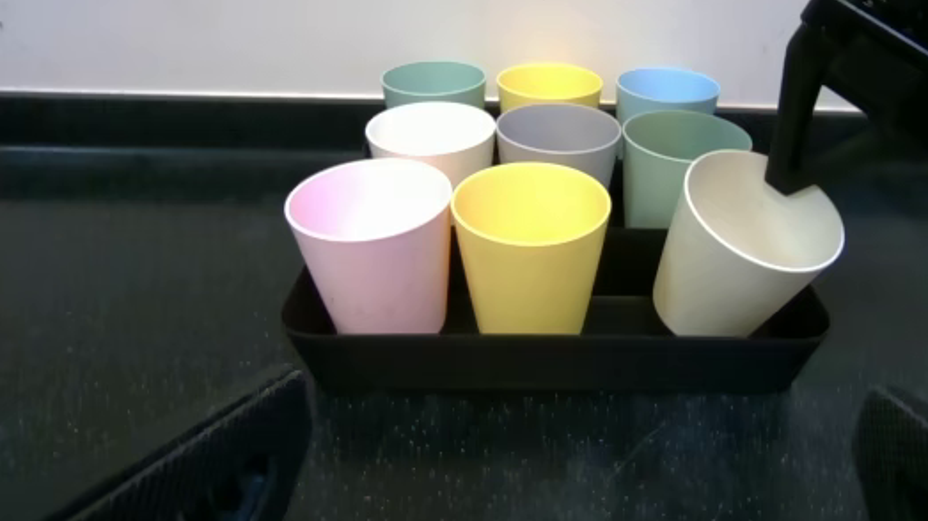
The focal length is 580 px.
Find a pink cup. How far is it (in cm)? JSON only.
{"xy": [368, 243], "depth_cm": 23.9}
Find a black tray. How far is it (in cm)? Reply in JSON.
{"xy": [527, 355], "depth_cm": 26.6}
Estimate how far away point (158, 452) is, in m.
0.071
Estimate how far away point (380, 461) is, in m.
0.251
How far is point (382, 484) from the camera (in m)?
0.242
